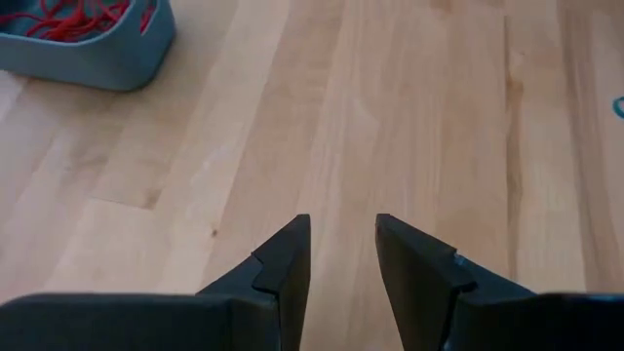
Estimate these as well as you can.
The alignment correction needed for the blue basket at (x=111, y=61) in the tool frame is 14.6 centimeters left and 5.7 centimeters up.
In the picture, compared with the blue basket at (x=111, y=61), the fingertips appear lower.
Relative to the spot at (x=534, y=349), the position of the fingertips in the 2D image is higher.
